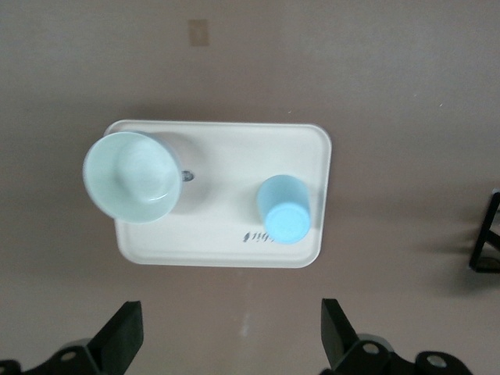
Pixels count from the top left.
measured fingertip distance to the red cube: not in view
pale bowl position in the image: [130, 176]
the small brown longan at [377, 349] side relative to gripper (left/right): can't see any small brown longan
